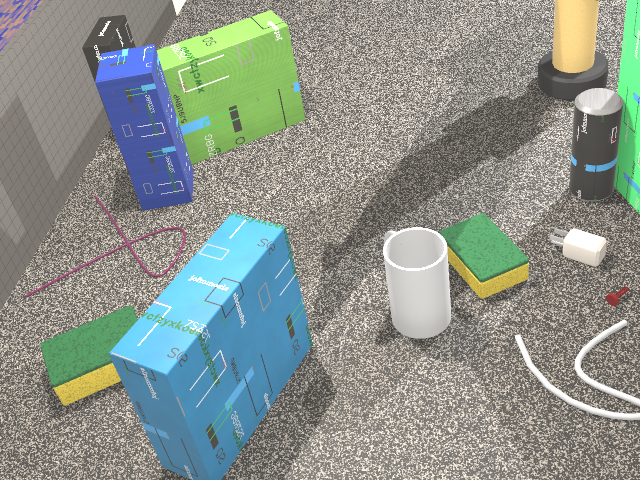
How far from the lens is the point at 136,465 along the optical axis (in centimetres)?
82.9

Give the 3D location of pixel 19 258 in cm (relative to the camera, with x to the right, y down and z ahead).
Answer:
(-46.7, 2.9, 129.2)

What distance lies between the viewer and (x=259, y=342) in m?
0.806

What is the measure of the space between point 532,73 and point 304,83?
35.3cm

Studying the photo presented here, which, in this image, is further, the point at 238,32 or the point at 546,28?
the point at 546,28

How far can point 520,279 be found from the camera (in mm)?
932

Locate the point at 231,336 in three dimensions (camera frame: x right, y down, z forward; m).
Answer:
(-0.081, 0.088, 0.757)

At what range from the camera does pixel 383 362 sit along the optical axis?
88.1 centimetres

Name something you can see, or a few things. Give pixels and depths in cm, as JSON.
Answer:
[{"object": "box", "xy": [233, 84], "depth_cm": 116.1}]

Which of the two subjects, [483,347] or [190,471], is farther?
[483,347]

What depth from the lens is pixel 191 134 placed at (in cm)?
117.6

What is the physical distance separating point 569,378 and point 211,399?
14.03 inches

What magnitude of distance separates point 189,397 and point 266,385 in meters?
0.135

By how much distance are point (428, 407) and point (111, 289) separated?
0.431 meters

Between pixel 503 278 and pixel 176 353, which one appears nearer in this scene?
pixel 176 353

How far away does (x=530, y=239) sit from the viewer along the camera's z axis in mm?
988

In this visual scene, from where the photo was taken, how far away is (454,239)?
3.147 feet

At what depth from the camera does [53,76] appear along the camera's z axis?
1388 mm
